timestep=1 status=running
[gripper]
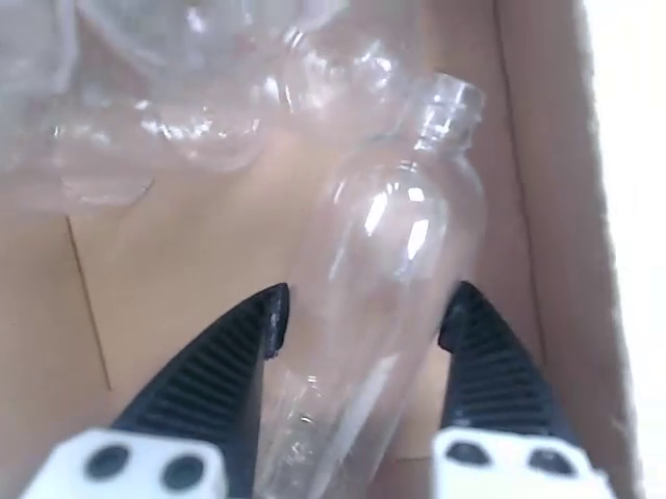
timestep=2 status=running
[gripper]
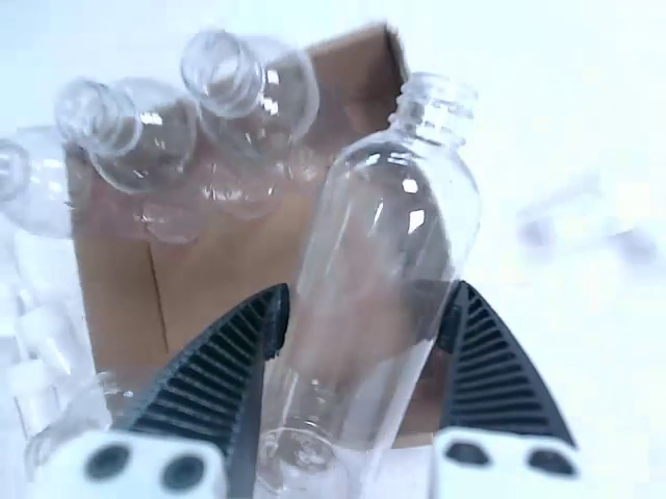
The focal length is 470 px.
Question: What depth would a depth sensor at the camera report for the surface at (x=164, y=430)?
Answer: 8.5 centimeters

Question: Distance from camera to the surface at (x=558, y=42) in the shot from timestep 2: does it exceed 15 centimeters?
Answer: Yes

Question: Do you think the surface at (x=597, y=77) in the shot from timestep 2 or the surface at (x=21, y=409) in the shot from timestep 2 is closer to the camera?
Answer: The surface at (x=597, y=77) in the shot from timestep 2

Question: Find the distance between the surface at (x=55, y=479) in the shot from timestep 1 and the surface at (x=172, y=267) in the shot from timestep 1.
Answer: 11.3 centimeters

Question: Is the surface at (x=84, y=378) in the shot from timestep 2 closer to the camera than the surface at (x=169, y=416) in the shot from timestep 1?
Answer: No

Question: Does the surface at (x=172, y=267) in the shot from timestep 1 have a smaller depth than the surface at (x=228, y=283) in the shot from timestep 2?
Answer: Yes

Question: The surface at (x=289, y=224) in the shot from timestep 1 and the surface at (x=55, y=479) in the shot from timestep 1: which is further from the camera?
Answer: The surface at (x=289, y=224) in the shot from timestep 1

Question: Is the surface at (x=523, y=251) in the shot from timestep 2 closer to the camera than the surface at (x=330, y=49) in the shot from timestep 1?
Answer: No

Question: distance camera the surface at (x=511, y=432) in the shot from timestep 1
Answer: 8.5 centimeters

